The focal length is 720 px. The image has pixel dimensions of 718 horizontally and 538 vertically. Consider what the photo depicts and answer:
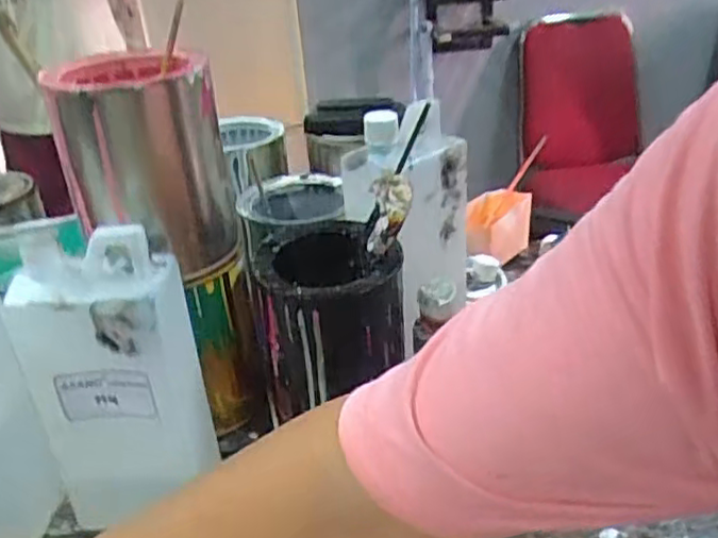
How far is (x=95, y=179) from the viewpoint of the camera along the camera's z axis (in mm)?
475

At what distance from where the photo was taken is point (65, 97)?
436 millimetres

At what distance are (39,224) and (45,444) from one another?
0.711 feet

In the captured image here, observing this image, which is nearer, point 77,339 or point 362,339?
point 77,339

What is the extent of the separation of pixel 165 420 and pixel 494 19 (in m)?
1.858

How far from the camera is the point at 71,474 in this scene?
492mm

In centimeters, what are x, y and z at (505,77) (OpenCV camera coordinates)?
(57.1, -74.6, 280.3)

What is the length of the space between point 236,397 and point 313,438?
310 mm

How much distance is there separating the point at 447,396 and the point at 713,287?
10.6 centimetres

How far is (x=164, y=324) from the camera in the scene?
1.479 ft

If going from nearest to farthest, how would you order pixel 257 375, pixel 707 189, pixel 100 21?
pixel 707 189
pixel 257 375
pixel 100 21

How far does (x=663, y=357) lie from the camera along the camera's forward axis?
23.5 cm

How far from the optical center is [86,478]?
0.495 meters

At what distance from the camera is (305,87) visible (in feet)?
8.315

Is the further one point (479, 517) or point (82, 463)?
point (82, 463)

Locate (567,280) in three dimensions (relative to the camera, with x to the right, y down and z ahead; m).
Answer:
(0.077, 0.004, 0.264)

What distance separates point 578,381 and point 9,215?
576 millimetres

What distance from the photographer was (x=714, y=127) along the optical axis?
0.221 meters

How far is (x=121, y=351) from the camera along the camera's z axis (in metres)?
0.446

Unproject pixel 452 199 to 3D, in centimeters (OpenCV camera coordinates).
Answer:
(8.0, -5.9, 61.5)

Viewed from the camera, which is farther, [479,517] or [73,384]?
[73,384]

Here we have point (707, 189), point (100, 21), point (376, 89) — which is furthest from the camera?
point (376, 89)

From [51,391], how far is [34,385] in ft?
0.035
